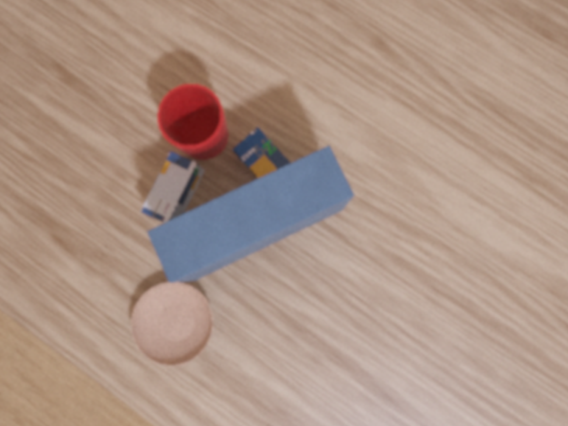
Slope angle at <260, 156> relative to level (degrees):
0
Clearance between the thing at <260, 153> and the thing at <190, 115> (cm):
1
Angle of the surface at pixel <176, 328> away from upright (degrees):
90
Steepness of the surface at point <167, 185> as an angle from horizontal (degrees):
0
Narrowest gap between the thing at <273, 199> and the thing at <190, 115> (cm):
6
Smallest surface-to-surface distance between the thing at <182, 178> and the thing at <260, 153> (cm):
4
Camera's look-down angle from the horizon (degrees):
84
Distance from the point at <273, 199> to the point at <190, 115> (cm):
20
